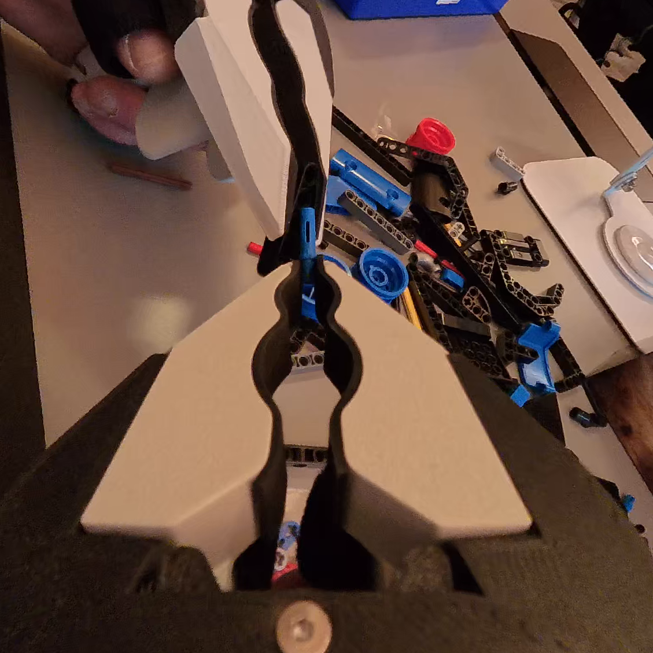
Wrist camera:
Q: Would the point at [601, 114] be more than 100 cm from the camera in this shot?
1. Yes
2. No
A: 2. No
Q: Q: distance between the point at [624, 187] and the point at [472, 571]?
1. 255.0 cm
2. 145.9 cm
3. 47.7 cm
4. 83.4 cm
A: 3. 47.7 cm
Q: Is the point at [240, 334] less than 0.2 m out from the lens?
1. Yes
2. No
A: 1. Yes
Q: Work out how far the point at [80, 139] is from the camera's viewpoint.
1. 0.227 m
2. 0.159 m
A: 1. 0.227 m
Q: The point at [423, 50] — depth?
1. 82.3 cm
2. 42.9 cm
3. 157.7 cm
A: 2. 42.9 cm
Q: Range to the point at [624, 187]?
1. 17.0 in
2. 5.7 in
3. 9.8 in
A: 1. 17.0 in
